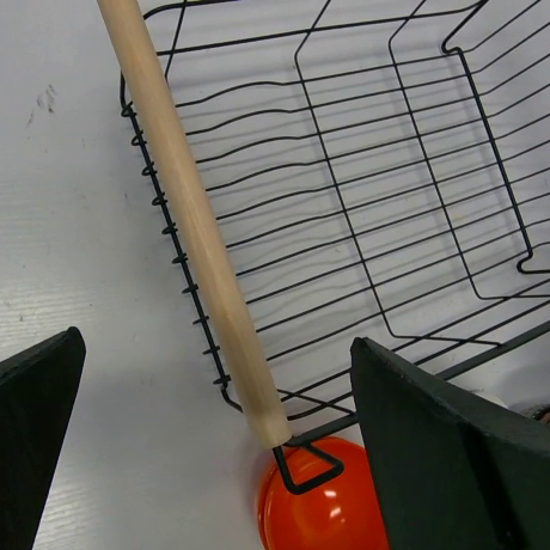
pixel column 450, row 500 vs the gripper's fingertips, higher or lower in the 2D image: lower
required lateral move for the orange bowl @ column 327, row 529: right
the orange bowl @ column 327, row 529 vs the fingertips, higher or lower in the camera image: lower
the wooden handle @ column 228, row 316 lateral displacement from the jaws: right: 3mm
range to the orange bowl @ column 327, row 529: 389mm
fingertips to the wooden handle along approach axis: 46mm
